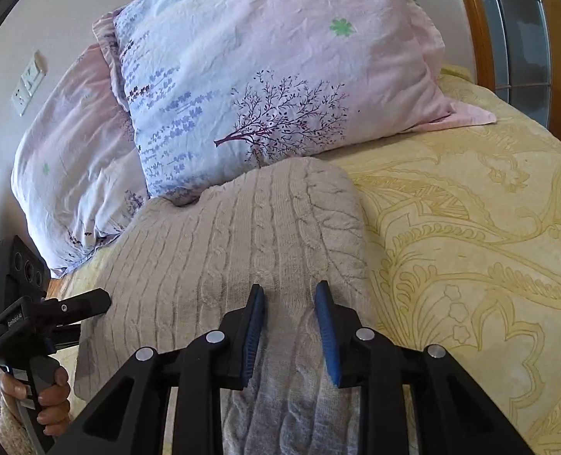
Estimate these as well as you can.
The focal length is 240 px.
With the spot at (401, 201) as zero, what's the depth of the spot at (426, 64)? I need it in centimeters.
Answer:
3.0 cm.
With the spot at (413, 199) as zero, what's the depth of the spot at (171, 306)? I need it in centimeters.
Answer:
-3.5 cm.
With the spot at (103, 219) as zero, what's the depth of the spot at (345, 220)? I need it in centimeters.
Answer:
-18.3 cm.
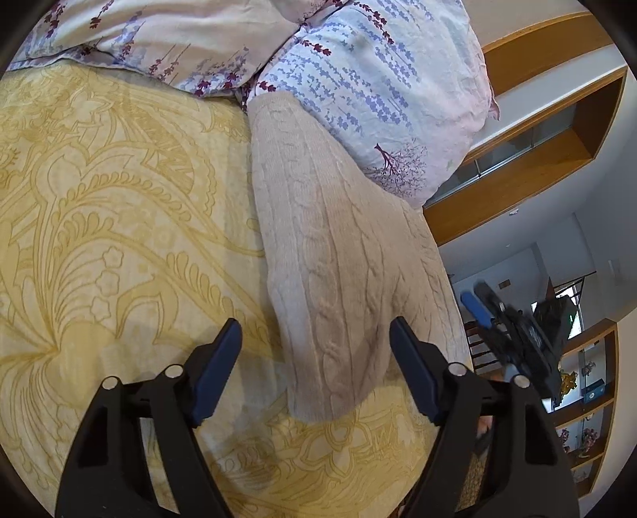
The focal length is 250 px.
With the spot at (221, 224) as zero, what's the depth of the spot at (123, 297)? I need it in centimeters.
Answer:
-5.9 cm.
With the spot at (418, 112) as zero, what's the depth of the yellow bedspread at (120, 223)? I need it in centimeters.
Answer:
-15.9 cm.
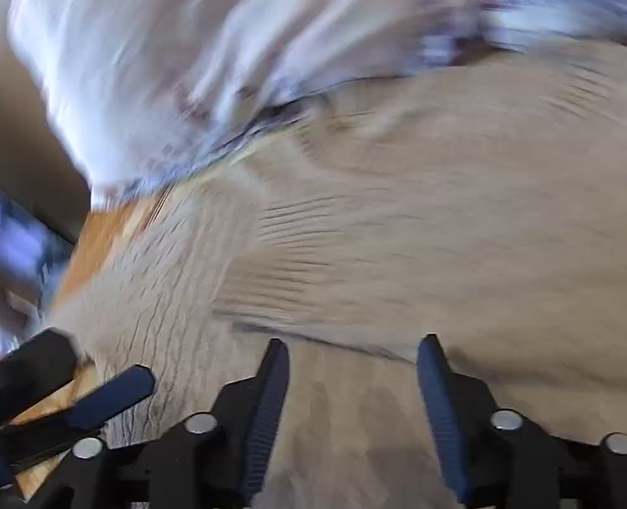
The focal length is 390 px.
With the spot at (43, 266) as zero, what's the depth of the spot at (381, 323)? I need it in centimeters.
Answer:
-64.0 cm.
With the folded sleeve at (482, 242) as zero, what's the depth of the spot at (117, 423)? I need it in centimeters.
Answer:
7.4 cm.
